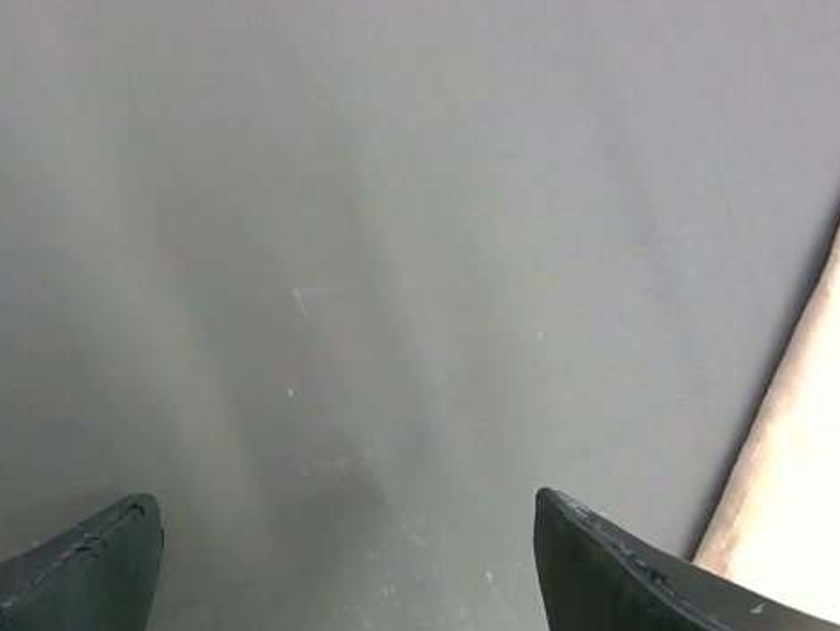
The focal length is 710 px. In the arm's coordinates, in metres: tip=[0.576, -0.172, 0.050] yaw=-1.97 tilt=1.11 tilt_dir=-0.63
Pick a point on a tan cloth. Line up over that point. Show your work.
Tan cloth: pixel (817, 489)
Spot straight below the gripper: (306, 515)
Offset right in the picture ≈ 0.175 m
Offset up in the picture ≈ 0.011 m
Picture right, in the arm's axes = (cos(yaw), sin(yaw)) = (cos(-1.97), sin(-1.97)) = (-0.389, -0.921)
Picture up, in the arm's axes = (-sin(yaw), cos(yaw)) = (0.921, -0.389)
Move = offset right × picture right + offset up × picture up = 0.175 × (-0.389, -0.921) + 0.011 × (0.921, -0.389) = (-0.058, -0.165) m
Goal = tip + move = (0.576, -0.172) + (-0.058, -0.165) = (0.518, -0.337) m
Length of the move = √((-0.058)² + (-0.165)²) = 0.175 m
Already lined up (within 0.02 m)? 0.175 ≥ 0.02, so no
